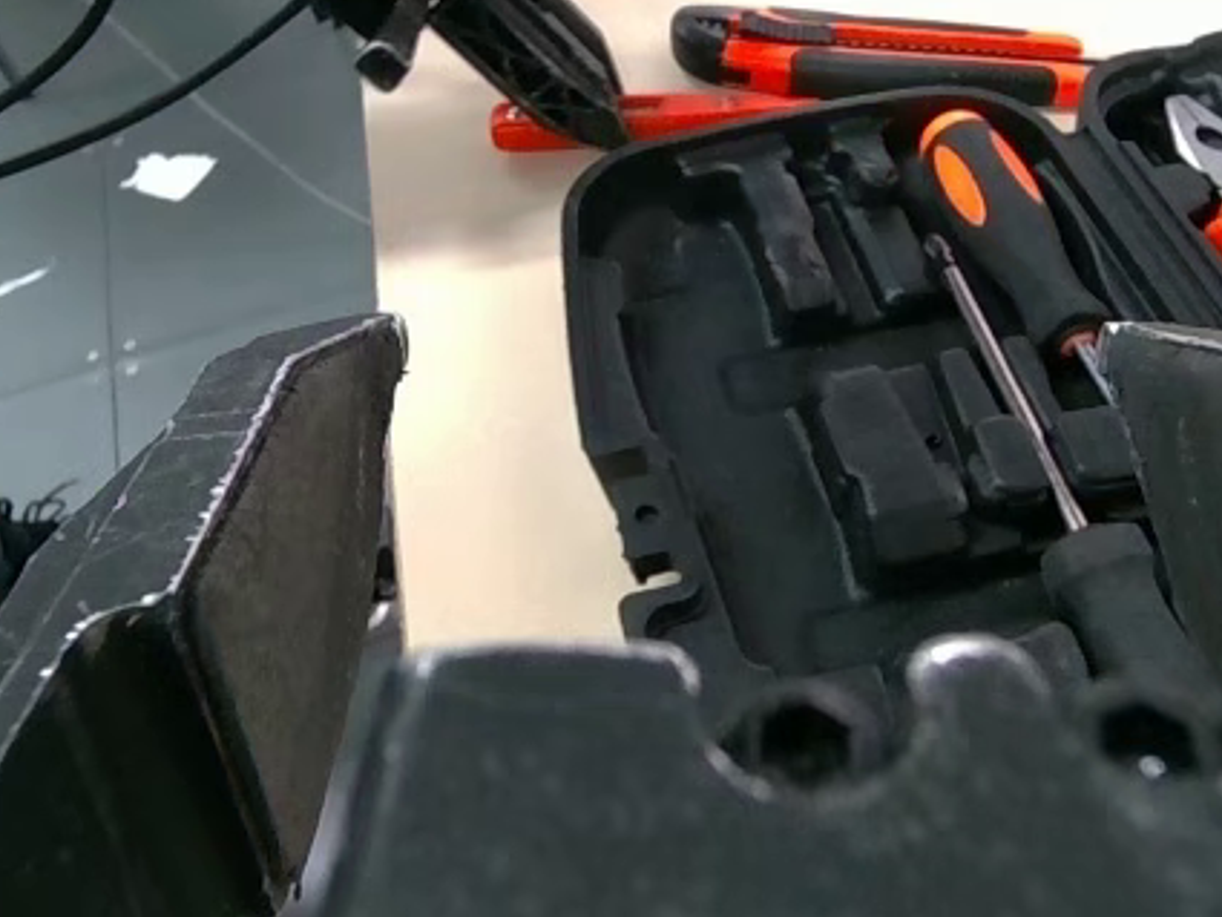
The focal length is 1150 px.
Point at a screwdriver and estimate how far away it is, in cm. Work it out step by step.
Pixel: (1002, 225)
Opposite edges: (990, 278), (1060, 238)
Size in the image = √((1060 - 990)² + (278 - 238)²) = 81 px
Physical size ≈ 2.0 cm
Distance = focal length × physical size / size in the image = 1150 × 2.0 / 81 = 28.4 cm
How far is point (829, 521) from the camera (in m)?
0.255
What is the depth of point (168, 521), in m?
0.063
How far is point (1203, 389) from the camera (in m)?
0.086
